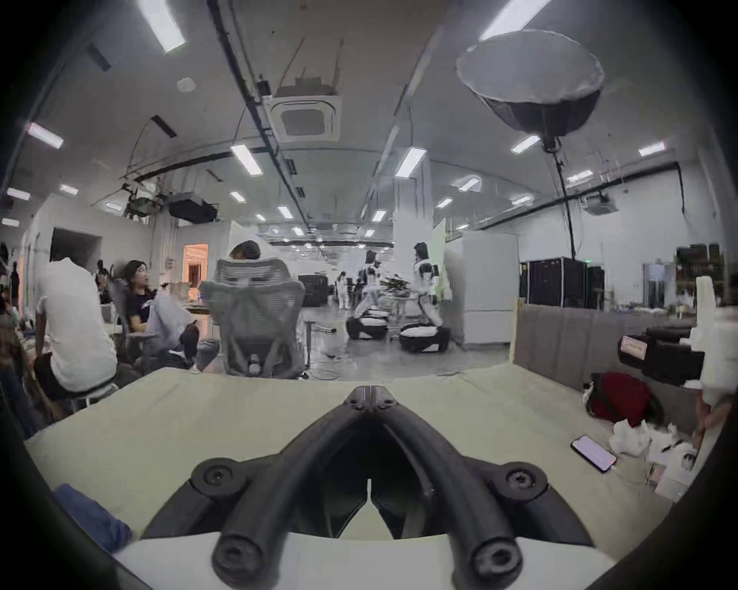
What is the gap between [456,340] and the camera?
10.530 feet

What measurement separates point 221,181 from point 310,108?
225.90 inches

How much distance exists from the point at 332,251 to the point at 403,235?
288.1 cm

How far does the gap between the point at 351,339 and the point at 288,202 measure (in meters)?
5.658

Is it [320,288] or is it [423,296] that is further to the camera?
[320,288]

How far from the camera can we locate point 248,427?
524mm

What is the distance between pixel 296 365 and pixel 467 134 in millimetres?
6151

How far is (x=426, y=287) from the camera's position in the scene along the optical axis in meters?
2.811

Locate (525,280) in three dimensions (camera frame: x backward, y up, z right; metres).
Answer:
(-3.813, 0.325, 3.229)

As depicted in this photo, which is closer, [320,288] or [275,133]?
[275,133]

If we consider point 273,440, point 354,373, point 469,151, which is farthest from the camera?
point 469,151

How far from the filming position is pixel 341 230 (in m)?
7.943

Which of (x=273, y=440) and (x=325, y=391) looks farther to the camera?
(x=325, y=391)

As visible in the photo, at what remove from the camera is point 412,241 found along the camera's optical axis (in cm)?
583.1

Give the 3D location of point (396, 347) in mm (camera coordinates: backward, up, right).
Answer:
(-3174, -767, 401)

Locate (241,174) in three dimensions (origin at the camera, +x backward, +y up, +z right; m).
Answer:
(-5.445, 3.819, -4.019)

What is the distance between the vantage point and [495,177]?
6.178 meters

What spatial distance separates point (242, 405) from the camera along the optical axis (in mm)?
641

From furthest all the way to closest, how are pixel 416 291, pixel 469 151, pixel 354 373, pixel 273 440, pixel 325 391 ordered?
pixel 469 151
pixel 416 291
pixel 354 373
pixel 325 391
pixel 273 440

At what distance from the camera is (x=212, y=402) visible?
0.612 m

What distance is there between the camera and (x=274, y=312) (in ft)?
3.025

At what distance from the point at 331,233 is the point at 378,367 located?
6.597 metres

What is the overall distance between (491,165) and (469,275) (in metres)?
5.165
